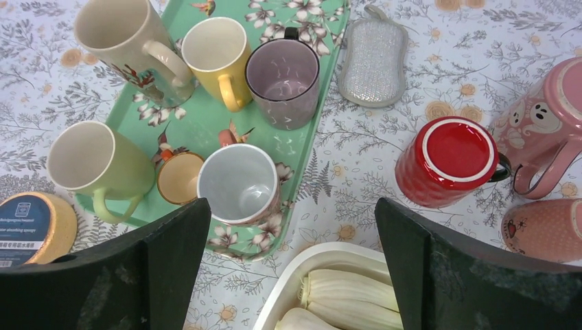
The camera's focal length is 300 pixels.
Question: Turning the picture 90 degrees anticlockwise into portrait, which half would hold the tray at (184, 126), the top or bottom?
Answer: Bottom

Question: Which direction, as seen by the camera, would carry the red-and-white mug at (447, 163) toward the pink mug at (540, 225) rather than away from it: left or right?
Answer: Right

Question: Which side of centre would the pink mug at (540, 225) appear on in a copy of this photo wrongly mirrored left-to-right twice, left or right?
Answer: Right

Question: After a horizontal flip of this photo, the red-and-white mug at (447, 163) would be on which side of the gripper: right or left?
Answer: Left

